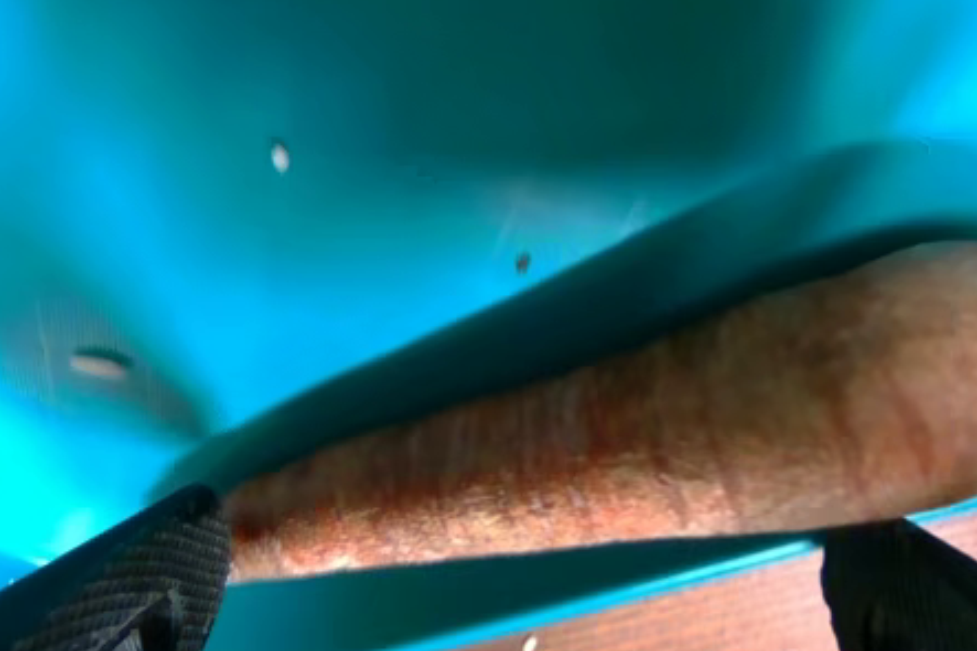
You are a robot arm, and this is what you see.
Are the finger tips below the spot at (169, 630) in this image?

no

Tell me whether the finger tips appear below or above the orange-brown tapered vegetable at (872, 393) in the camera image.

below

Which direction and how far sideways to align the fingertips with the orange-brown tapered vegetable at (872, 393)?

3.4 cm to the right

